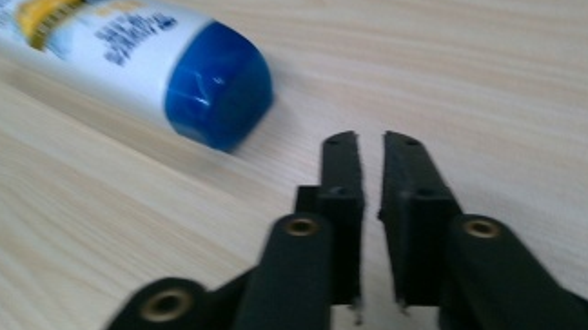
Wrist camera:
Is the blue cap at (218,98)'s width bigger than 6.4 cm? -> no
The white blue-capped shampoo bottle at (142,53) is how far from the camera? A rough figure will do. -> 15 cm
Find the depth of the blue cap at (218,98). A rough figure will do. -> 14 cm
